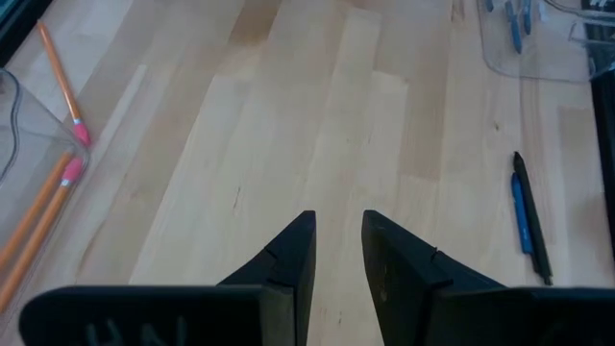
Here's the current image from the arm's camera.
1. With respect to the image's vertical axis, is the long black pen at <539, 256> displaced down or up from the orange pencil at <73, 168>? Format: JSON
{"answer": "down"}
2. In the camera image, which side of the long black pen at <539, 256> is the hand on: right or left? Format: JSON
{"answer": "left"}
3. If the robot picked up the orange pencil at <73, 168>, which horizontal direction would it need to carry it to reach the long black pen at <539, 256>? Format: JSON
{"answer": "right"}
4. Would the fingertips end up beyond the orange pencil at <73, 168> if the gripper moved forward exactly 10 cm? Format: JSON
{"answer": false}
